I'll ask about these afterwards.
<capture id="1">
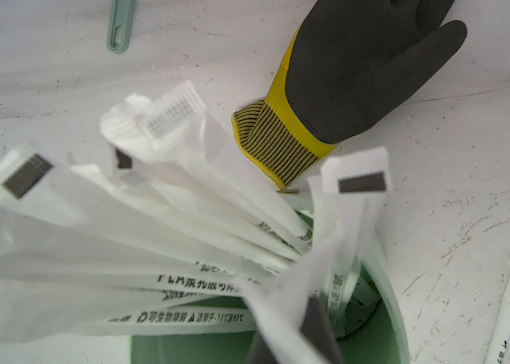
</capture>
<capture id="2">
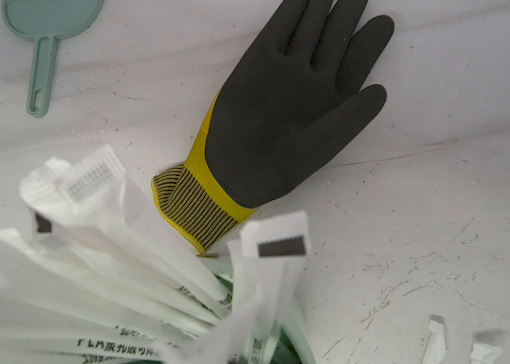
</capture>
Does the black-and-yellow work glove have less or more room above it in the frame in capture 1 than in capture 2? less
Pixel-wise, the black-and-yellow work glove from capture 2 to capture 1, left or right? right
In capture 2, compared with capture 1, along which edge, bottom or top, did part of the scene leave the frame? bottom
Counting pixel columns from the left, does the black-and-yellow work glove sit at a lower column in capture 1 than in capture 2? no
